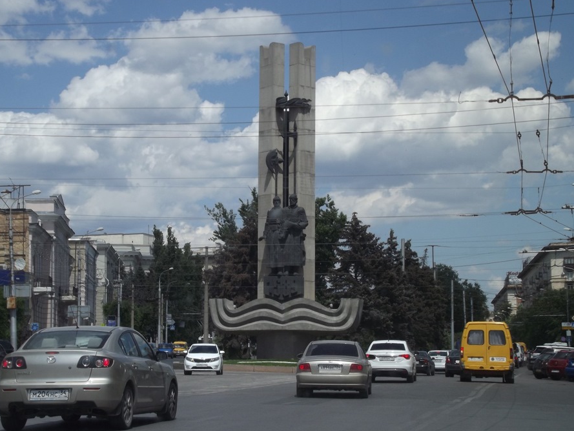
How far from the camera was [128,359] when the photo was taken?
12.5 m

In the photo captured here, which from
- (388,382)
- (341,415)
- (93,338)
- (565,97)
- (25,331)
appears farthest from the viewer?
(25,331)

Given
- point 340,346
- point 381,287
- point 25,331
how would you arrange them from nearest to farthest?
point 340,346 → point 25,331 → point 381,287

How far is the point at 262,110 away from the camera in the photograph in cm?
5885

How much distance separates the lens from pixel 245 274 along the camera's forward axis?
7632 centimetres

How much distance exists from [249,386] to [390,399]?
8.56 metres

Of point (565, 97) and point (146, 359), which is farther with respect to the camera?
point (565, 97)

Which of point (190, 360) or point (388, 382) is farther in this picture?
point (190, 360)

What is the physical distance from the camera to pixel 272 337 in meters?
57.0

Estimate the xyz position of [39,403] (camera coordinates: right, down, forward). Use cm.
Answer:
(-334, 253, 1163)

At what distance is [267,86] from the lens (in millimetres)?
58998

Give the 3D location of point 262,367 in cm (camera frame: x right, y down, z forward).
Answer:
(-134, 830, 4718)

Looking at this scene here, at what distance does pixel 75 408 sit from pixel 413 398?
38.7 ft

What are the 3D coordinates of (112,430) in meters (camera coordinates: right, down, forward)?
(-2.53, 3.10, 12.45)

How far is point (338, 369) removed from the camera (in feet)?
68.9

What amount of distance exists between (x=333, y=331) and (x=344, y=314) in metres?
1.29

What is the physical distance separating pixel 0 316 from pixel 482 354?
3806cm

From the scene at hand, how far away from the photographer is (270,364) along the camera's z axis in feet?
160

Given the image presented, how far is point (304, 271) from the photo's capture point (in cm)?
5717

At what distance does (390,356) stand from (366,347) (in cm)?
4617

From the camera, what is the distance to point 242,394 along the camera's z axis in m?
23.2

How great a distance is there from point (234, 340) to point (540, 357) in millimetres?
34561

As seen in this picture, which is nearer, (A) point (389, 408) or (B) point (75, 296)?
(A) point (389, 408)
